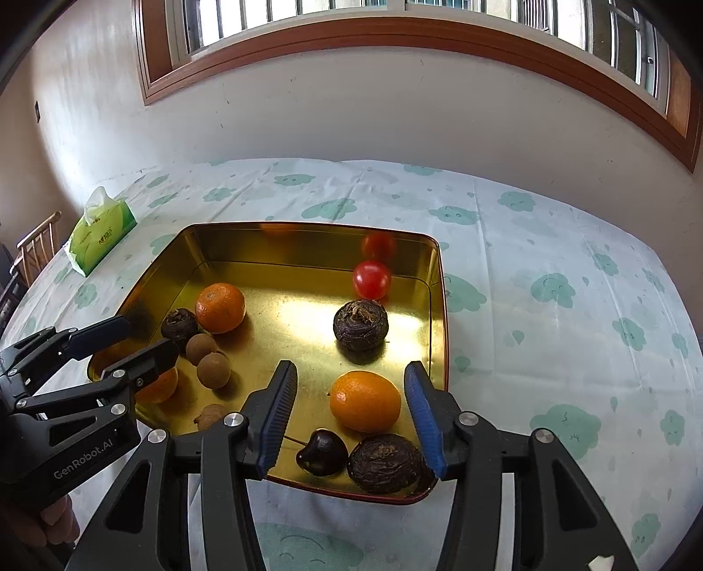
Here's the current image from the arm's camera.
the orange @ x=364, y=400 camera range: 0.14 m.
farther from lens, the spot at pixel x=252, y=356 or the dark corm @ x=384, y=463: The spot at pixel x=252, y=356.
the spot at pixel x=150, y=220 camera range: 0.35 m.
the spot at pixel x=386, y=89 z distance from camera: 0.40 m.
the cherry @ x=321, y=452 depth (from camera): 0.13 m.
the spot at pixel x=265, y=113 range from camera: 0.50 m.
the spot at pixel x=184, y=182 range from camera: 0.44 m.
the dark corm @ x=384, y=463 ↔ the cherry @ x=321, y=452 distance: 0.03 m.
